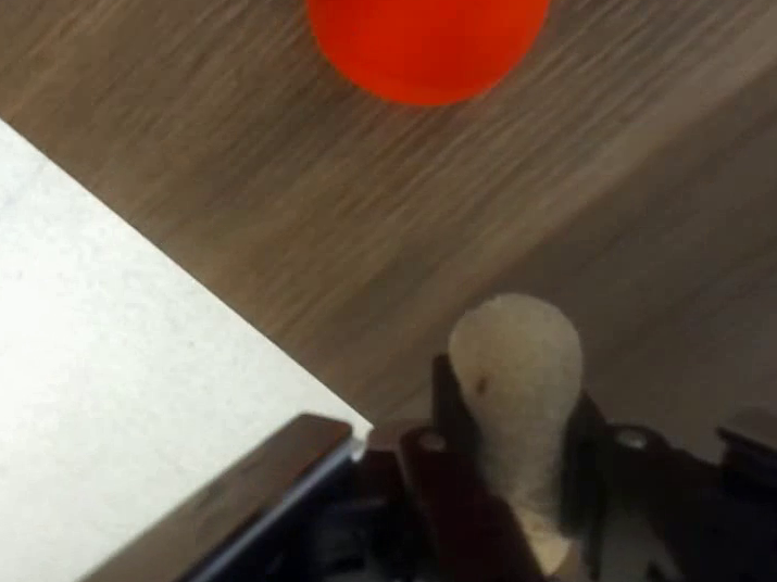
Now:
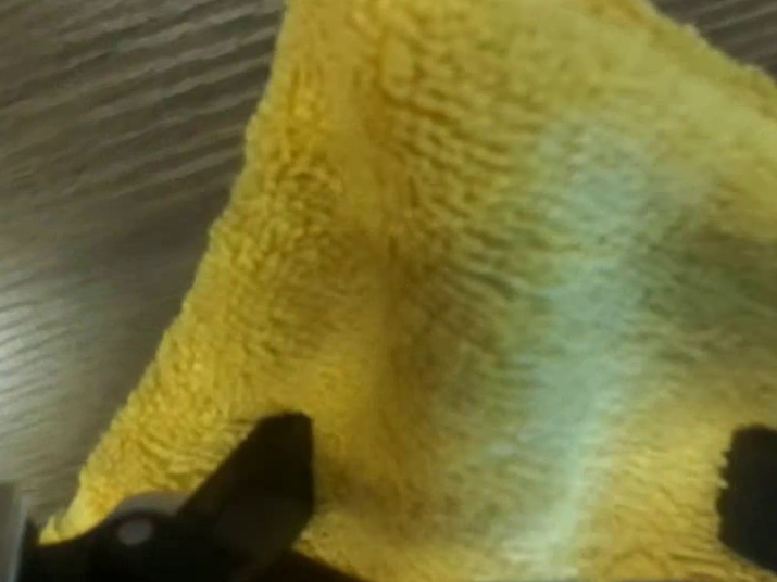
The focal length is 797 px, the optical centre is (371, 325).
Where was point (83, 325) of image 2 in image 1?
out of view
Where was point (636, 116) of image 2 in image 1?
out of view
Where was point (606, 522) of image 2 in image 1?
out of view
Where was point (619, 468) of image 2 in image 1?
out of view
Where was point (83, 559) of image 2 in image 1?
on the gripper
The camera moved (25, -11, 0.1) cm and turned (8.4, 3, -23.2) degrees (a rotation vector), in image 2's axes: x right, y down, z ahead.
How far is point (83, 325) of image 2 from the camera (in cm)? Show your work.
Same point in image 1: out of view, so can't triangulate
Estimated depth ≈ 16.1 cm
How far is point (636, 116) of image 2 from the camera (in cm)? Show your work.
Same point in image 1: out of view, so can't triangulate
Estimated depth ≈ 12.1 cm
